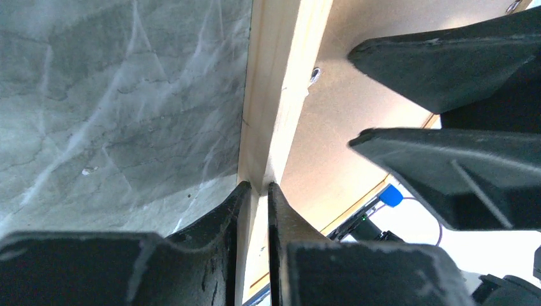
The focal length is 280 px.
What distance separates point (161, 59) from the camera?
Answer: 8.1 cm, roughly.
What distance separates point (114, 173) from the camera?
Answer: 9.8 cm, roughly.
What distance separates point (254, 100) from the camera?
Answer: 11.1 cm, roughly.
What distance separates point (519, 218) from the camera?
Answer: 11.4 cm, roughly.
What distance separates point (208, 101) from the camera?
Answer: 10.5 cm, roughly.
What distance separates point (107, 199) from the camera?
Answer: 10.4 cm, roughly.
